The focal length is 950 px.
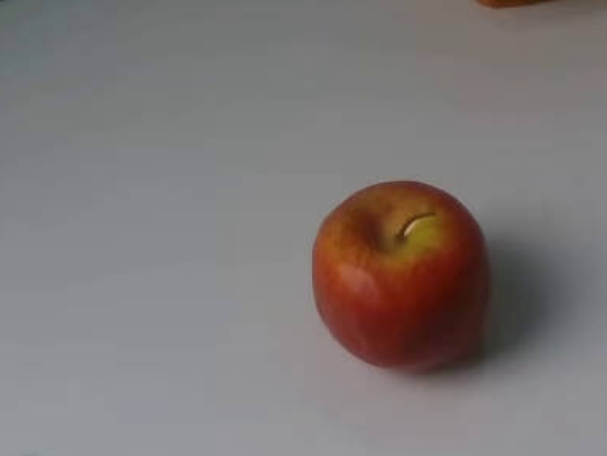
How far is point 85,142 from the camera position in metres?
0.575

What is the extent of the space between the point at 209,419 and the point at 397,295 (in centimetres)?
11.4

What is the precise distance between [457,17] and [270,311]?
0.244 m

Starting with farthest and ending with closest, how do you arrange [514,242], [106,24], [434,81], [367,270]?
[106,24]
[434,81]
[514,242]
[367,270]

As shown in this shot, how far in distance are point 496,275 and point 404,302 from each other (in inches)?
3.84

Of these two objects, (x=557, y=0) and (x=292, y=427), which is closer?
(x=292, y=427)

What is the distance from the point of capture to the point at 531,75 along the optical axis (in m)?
0.562

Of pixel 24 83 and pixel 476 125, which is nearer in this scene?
pixel 476 125

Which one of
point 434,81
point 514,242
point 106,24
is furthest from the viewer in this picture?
point 106,24

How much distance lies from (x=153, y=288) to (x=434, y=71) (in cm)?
21.7

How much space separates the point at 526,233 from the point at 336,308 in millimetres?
131

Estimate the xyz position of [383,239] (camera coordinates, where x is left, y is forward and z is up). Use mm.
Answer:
(-34, 407, -5)

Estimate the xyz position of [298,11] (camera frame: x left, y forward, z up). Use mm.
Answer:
(3, 629, 142)

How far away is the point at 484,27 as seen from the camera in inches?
23.41

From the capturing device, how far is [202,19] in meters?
0.638

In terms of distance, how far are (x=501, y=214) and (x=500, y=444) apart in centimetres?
13.2

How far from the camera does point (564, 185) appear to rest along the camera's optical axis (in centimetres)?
50.5

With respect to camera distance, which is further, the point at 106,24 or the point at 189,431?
the point at 106,24

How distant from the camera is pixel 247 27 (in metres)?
0.626

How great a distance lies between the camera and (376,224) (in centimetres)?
41.3

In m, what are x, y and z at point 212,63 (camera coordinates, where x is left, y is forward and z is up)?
(0.058, 0.607, 0.105)

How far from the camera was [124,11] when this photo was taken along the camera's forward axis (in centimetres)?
65.6

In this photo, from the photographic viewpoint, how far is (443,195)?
16.57 inches
